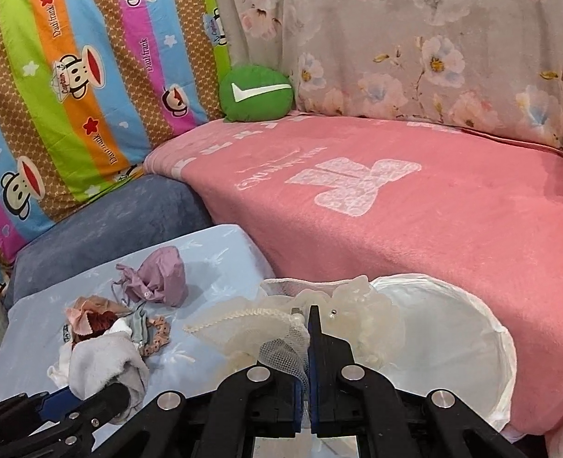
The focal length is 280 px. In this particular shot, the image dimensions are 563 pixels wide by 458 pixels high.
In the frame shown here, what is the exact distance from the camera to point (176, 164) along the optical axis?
92.3 centimetres

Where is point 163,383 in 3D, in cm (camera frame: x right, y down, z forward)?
(-15.1, 18.6, 29.5)

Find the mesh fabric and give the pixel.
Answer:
(286, 331)

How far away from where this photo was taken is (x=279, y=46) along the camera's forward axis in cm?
112.4

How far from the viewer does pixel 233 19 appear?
107.3 cm

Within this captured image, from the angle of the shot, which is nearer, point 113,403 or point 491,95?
point 113,403

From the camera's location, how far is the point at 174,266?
35.7 cm

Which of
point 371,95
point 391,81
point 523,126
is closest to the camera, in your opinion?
point 523,126

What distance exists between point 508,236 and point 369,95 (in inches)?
32.31

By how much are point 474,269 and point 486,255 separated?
1.58 inches

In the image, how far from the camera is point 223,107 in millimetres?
1277

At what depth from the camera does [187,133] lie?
3.850ft

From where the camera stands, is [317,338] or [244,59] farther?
[244,59]

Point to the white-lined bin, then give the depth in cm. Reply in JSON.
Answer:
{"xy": [452, 340], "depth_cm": 33.6}

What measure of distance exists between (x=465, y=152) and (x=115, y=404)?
81.4 cm

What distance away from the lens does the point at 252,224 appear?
24.76 inches

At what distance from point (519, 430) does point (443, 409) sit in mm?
477

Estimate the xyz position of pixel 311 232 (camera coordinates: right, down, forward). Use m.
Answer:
(0.051, 0.006, 0.489)

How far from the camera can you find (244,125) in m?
1.161
